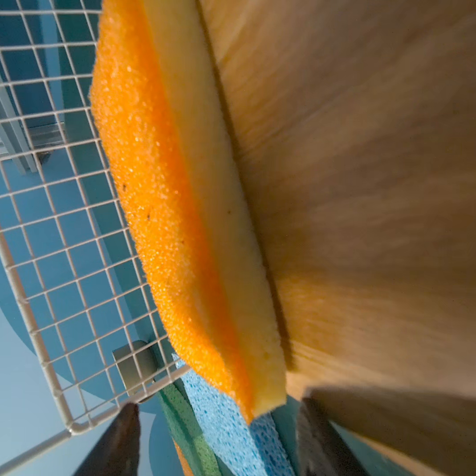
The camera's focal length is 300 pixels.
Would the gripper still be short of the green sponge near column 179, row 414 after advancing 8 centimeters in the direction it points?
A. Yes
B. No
A
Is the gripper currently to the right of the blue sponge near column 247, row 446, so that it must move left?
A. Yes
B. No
B
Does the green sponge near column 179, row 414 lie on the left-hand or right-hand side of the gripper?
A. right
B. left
B
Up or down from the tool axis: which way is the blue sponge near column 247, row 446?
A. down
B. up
A
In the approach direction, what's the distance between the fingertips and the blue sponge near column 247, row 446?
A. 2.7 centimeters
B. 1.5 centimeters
A
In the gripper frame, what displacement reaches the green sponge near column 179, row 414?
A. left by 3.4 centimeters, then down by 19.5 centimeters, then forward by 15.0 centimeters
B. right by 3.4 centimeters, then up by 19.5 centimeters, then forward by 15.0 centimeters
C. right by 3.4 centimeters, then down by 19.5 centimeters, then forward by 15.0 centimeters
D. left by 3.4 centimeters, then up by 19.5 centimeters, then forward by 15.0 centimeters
A
